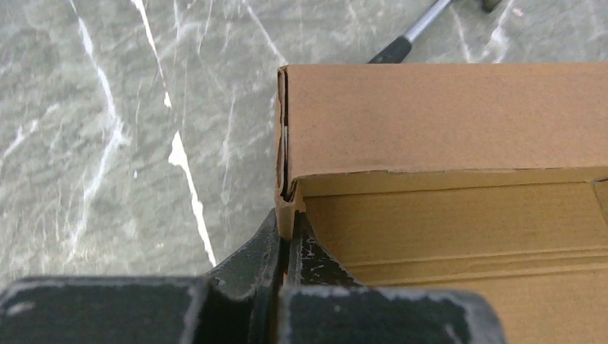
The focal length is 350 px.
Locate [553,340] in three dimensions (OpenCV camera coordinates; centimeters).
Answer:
(12.4, 8.4, 17.1)

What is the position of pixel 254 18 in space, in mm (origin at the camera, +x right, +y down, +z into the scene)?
(-35, -107, 246)

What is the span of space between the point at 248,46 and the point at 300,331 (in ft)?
0.76

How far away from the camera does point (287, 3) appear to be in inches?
9.91

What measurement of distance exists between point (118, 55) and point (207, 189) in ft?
0.37

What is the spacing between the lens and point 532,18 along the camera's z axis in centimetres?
25.8

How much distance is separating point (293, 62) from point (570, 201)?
0.18 m

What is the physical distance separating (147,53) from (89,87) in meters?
0.04

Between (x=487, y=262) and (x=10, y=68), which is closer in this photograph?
(x=487, y=262)

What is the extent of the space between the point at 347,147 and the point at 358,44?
0.517 feet

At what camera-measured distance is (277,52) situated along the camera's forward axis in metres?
0.24

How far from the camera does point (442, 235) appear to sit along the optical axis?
0.19 m

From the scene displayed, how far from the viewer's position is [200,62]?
0.760ft

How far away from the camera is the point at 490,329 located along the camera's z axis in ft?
0.10

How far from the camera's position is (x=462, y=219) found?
19.0 cm

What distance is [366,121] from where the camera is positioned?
0.11 metres

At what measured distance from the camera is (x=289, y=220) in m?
0.12

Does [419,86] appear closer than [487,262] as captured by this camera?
Yes

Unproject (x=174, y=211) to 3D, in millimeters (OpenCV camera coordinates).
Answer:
(-73, 22, 198)

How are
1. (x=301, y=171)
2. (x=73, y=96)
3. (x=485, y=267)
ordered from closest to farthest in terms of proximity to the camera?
1. (x=301, y=171)
2. (x=485, y=267)
3. (x=73, y=96)

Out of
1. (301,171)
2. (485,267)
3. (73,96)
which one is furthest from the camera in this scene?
(73,96)

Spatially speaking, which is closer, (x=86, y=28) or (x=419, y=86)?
(x=419, y=86)

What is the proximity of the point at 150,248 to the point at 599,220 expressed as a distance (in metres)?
0.25
